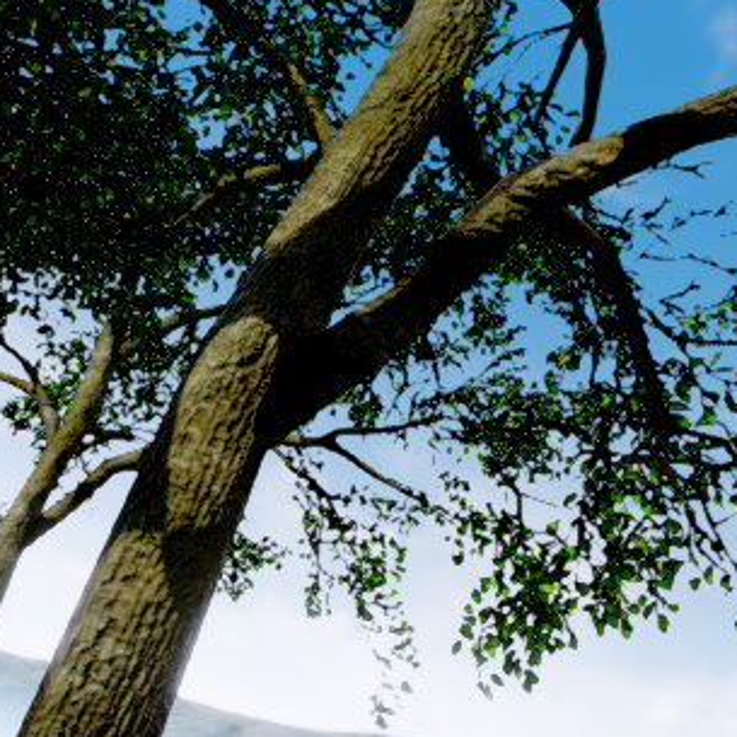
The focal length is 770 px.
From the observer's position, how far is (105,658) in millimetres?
4472

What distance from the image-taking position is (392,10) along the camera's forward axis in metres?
14.3

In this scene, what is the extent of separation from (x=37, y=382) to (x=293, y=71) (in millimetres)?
20739

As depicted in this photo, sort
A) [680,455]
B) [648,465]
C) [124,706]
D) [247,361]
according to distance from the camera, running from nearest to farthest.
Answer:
[124,706] → [247,361] → [648,465] → [680,455]

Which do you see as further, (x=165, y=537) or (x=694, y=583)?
(x=694, y=583)

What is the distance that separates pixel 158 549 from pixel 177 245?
51.1ft

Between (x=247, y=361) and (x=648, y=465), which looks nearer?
(x=247, y=361)

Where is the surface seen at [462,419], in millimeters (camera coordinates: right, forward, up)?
(3201, 25503, -1827)

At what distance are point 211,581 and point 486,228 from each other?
127 inches

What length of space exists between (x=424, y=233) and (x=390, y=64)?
26.2 feet

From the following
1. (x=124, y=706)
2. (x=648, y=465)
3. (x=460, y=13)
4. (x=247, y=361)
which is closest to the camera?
(x=124, y=706)

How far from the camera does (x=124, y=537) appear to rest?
4800 millimetres

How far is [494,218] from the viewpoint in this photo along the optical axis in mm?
5916

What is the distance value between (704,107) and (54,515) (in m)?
21.7

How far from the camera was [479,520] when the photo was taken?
2558cm

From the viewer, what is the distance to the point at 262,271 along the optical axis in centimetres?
570

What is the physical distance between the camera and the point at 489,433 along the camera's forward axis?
2554cm

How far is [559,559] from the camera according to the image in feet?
33.5

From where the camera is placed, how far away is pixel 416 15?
6.91m

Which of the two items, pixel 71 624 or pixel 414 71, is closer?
pixel 71 624

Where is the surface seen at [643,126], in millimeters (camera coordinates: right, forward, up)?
(2098, 5962, 1781)

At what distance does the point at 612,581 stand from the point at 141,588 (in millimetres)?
6886

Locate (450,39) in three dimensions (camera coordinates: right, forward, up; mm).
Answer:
(707, 6706, 2660)
